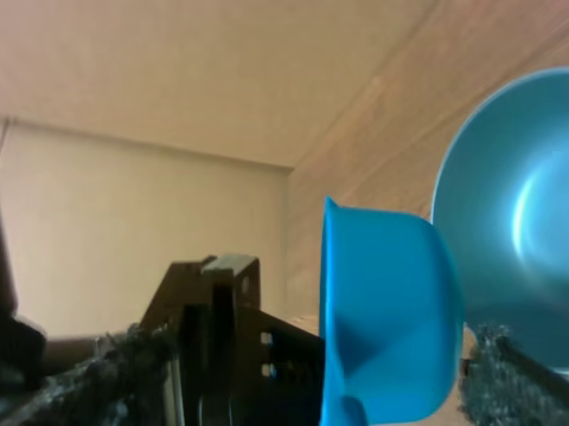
| fingertip-to-blue bowl at (x=566, y=214) distance | 241 millimetres |
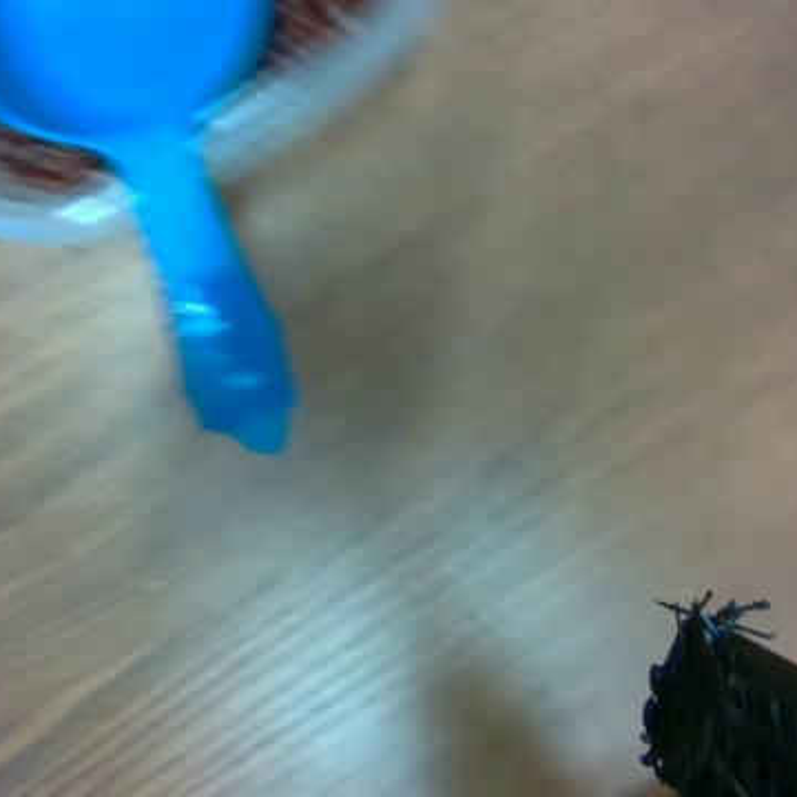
| fingertip-to-blue scoop distance | 185 millimetres |
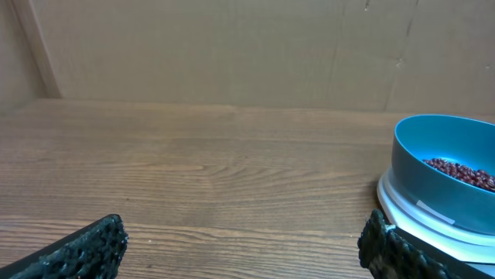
| fingertip-to-white scale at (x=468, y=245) distance | 289 millimetres |
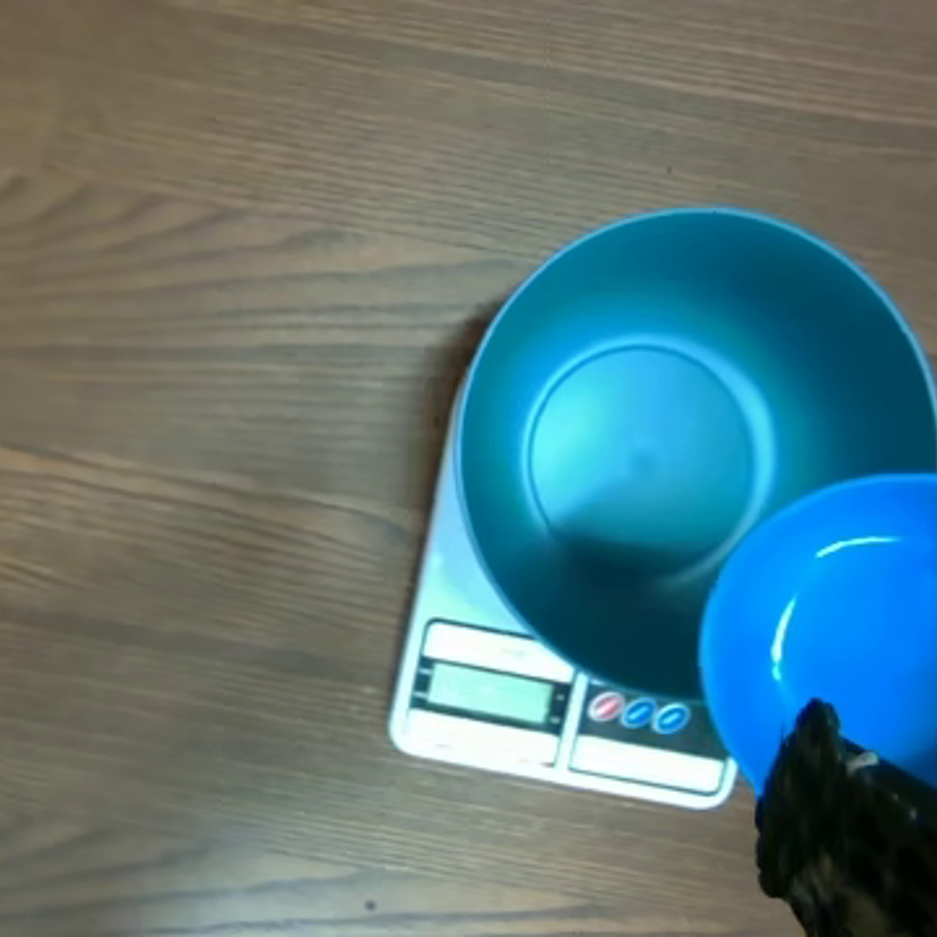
| fingertip-to-blue bowl at (x=701, y=381) distance | 292 millimetres |
